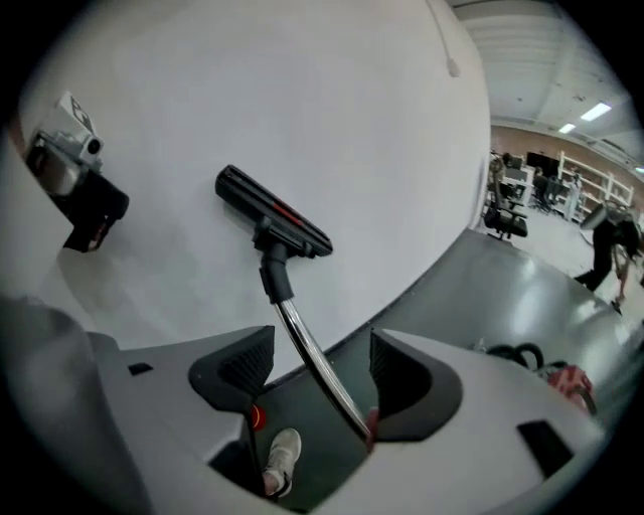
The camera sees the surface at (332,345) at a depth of 63.3 centimetres.
